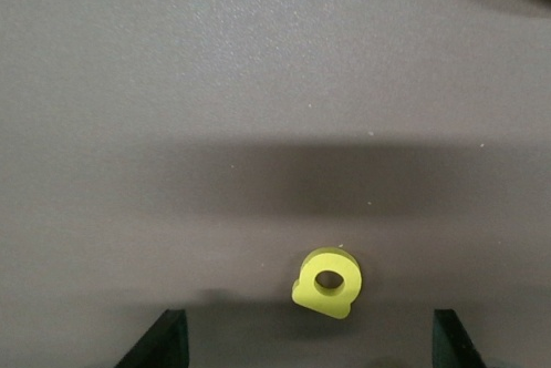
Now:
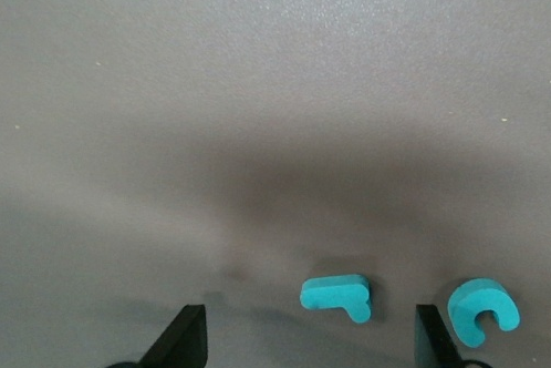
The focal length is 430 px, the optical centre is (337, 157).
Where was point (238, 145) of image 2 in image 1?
[126, 336]
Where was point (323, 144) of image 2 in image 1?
[197, 313]
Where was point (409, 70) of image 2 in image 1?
[246, 233]
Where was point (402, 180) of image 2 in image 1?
[274, 320]
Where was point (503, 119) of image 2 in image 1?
[340, 246]
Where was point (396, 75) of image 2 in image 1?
[237, 241]
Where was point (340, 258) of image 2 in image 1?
out of view
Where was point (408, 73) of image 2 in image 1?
[246, 236]
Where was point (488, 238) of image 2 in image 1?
[366, 344]
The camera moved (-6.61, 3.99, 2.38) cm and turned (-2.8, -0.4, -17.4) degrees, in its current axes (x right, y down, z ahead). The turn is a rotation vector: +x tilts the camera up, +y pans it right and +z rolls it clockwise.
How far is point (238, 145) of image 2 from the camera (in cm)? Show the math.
Match in image 1: (126, 336)
Lens distortion: small
With the camera's turn undone = (126, 336) rotated by (2.8, 0.4, 17.4) degrees = (93, 243)
Disparity in x = 93 − 238 = -145 px
Pixels from centre = 93 − 337 = -244 px
Depth = (focal length × move right − pixels from centre × move ahead) / disparity = (430 × (-6.61) − (-244) × 2.38) / (-145) = (-2842.3 − (-580.72)) / (-145) = -2261.58 / (-145) = 15.6 cm
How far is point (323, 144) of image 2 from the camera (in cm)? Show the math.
Match in image 1: (197, 313)
Lens distortion: small
With the camera's turn undone = (197, 313) rotated by (2.8, 0.4, 17.4) degrees = (166, 242)
Disparity in x = 166 − 323 = -157 px
Pixels from centre = 166 − 337 = -171 px
Depth = (focal length × move right − pixels from centre × move ahead) / disparity = (430 × (-6.61) − (-171) × 2.38) / (-157) = (-2842.3 − (-406.98)) / (-157) = -2435.32 / (-157) = 15.5 cm
